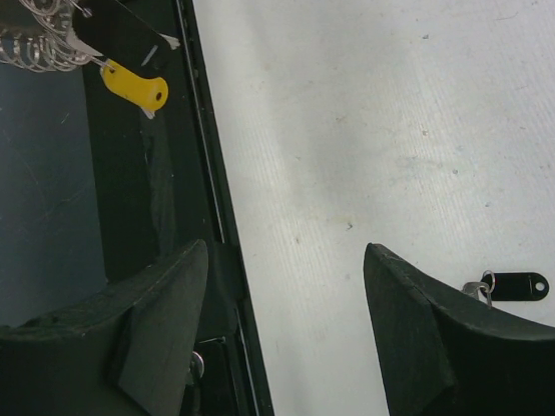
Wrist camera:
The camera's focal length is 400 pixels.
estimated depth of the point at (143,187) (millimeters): 428
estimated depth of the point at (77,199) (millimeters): 456
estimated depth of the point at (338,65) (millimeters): 382
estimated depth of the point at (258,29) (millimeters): 418
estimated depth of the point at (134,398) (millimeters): 84
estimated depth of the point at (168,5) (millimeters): 461
